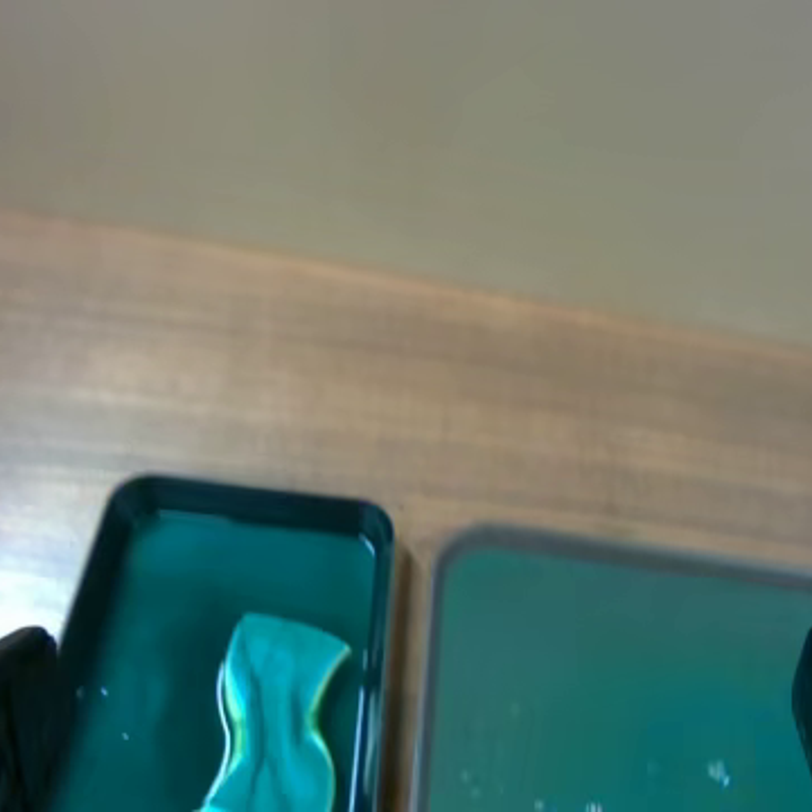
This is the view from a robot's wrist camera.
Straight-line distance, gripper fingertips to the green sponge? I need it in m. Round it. It's 0.36 m.
